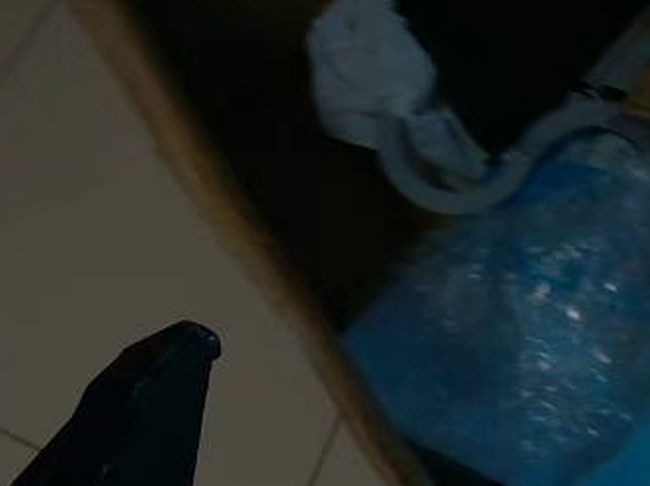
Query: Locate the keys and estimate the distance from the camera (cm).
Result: This photo doesn't show any keys.
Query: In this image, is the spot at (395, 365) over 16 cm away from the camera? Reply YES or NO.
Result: YES
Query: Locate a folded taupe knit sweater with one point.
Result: No folded taupe knit sweater in view, so I can't say.
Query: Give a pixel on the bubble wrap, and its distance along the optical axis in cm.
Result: (619, 303), 26.3 cm
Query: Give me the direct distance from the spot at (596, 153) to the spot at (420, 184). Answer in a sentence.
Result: The spot at (596, 153) and the spot at (420, 184) are 7.4 cm apart.
